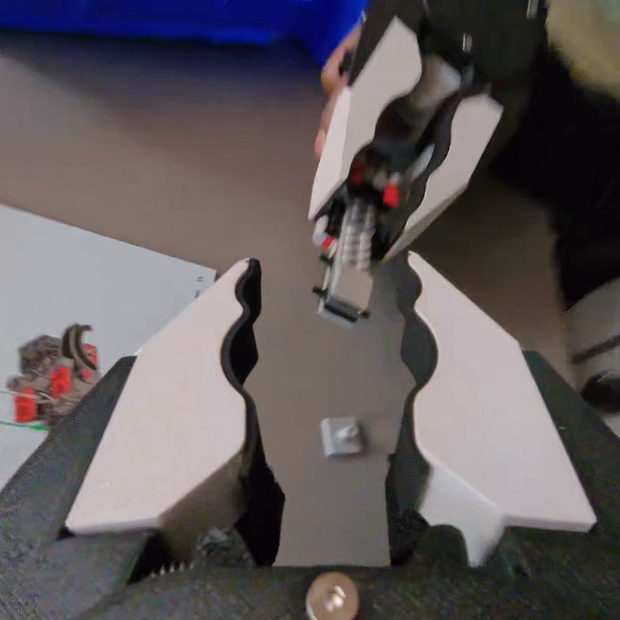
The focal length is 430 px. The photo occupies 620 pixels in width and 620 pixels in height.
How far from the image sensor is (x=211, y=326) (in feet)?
0.336

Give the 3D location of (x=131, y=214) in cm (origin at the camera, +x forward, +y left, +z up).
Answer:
(20.9, 8.4, 4.5)

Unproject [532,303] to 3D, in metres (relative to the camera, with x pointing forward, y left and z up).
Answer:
(0.329, -0.174, 0.006)

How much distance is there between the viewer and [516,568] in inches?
2.25

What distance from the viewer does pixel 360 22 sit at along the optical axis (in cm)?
27.2

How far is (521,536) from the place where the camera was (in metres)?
0.059

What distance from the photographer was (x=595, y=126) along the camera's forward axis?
0.361 metres

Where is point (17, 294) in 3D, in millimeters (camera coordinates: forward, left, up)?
(170, 110, 6)

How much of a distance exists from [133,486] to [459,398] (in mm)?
58

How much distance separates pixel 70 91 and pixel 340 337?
187 millimetres

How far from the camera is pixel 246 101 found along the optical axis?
286mm

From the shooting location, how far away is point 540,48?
222mm

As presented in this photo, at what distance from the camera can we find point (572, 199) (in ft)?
1.332

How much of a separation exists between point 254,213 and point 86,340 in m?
0.112

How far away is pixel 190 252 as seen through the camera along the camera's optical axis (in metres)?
0.214
